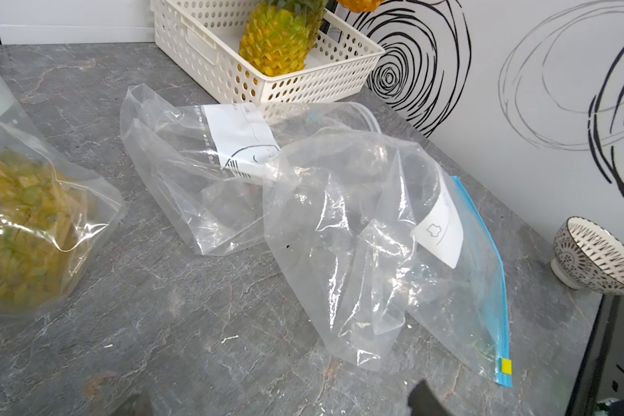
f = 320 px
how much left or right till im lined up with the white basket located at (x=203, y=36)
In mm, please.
97 mm left, roughly.
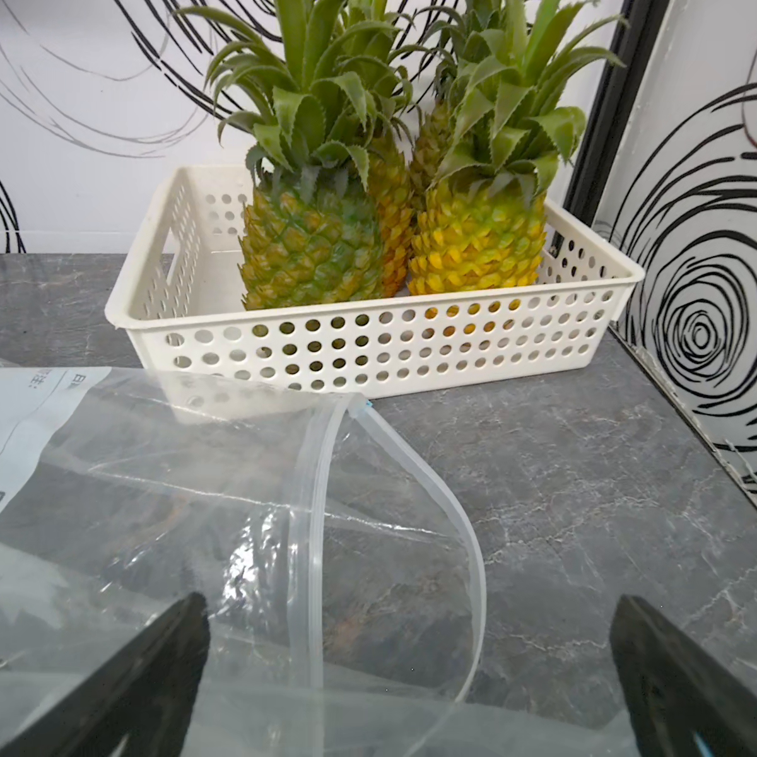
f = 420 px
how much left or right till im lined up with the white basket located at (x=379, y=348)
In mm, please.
23 mm left, roughly.
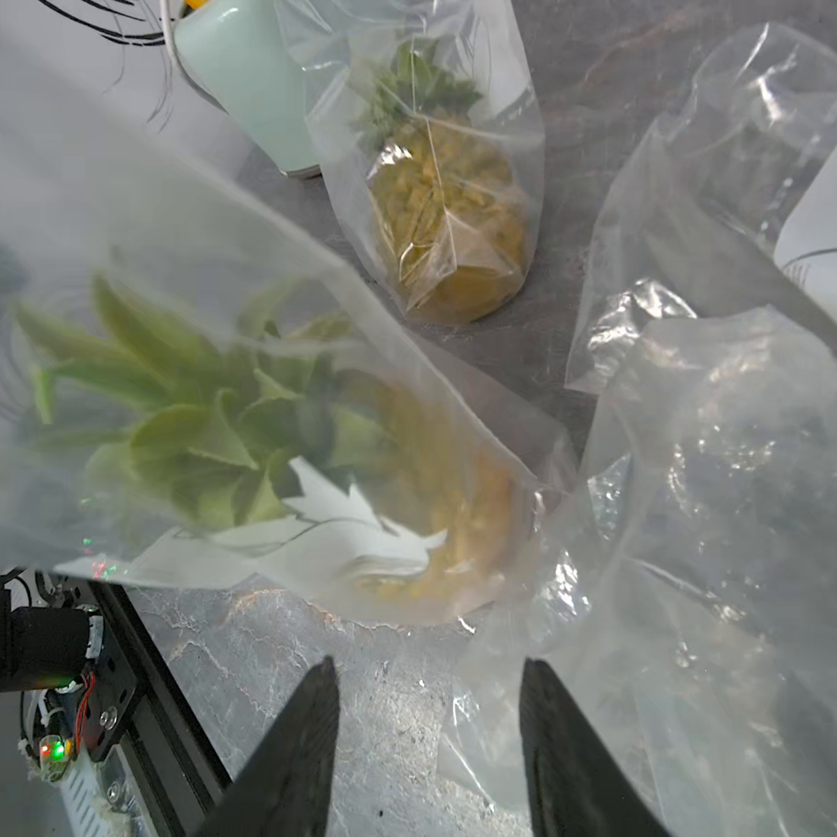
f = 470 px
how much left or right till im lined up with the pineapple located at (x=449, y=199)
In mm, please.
9 mm right, roughly.
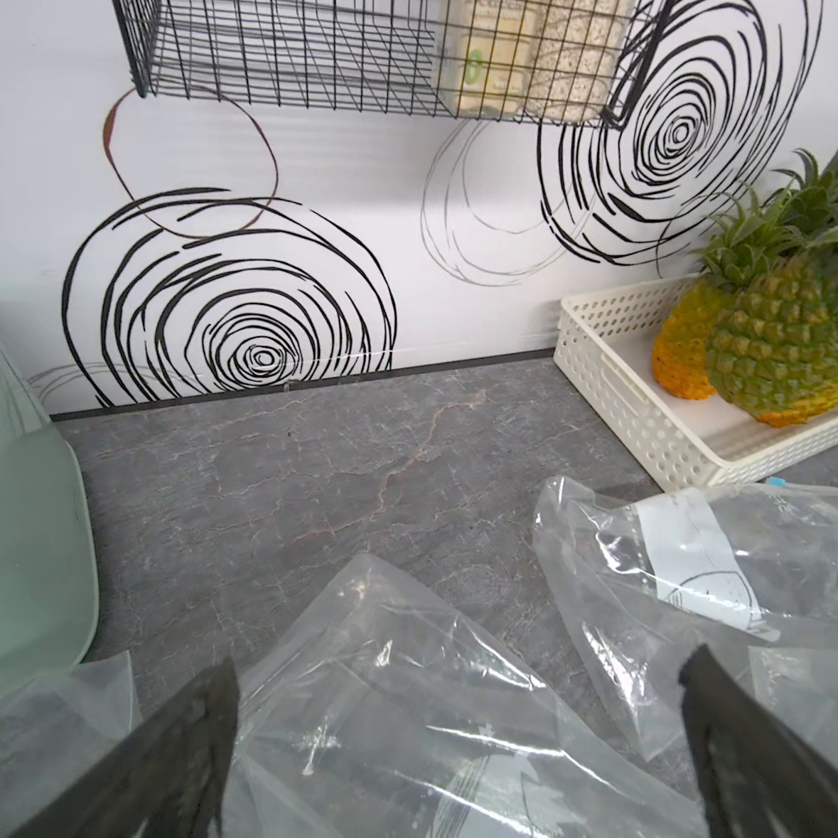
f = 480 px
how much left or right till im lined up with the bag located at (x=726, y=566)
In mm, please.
215 mm right, roughly.
